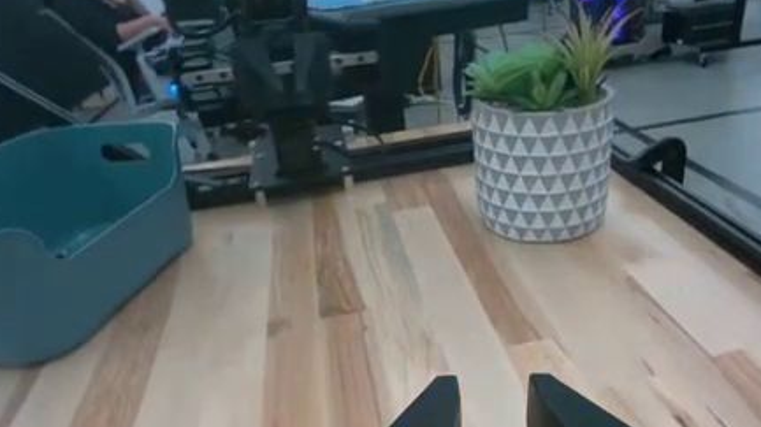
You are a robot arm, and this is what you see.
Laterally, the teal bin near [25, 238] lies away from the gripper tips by 30.4 cm left.
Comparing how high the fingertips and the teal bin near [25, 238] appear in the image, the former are lower.
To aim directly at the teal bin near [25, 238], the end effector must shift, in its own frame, down.
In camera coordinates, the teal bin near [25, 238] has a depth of 39.9 cm.
